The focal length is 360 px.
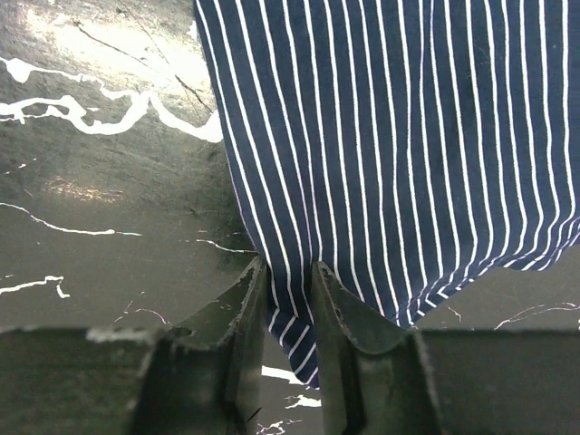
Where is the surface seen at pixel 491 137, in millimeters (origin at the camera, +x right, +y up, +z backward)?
(77, 32, -136)

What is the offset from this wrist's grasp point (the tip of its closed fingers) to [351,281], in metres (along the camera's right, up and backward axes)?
(0.026, -0.006, -0.002)

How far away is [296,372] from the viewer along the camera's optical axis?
0.539 feet

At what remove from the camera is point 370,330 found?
7.5 centimetres

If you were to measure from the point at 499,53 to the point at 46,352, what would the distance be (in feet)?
0.50

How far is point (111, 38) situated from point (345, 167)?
0.09 metres

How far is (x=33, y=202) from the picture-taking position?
0.438 ft

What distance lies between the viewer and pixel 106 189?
13.4cm

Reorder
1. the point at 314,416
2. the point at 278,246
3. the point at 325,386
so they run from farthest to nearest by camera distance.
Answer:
the point at 314,416 → the point at 278,246 → the point at 325,386

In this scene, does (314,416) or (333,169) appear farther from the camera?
(314,416)

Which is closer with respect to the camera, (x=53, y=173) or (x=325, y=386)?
(x=325, y=386)

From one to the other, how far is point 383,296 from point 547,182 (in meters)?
0.08

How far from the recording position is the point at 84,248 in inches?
5.61

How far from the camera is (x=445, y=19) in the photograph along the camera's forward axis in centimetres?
12.0

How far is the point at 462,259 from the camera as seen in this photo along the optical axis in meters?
0.15

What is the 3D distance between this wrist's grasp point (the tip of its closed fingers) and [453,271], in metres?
0.07

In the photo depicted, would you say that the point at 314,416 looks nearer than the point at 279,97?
No

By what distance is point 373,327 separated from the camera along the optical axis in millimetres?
77

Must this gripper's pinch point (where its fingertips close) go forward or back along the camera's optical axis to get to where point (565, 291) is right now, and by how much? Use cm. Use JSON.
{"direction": "forward", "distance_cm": 2.5}

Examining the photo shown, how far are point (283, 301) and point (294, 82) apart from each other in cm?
8.8

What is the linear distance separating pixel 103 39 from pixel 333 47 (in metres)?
0.08

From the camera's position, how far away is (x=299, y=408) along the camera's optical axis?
18.7 cm

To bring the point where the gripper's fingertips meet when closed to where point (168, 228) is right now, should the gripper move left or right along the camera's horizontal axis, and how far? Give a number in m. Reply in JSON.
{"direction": "left", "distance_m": 0.049}

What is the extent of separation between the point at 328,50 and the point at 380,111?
28 mm

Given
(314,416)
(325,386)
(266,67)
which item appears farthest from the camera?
(314,416)

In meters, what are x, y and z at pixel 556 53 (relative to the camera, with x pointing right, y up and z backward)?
(0.095, 0.061, -0.127)

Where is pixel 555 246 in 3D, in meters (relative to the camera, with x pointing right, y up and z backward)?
(0.116, -0.011, -0.155)
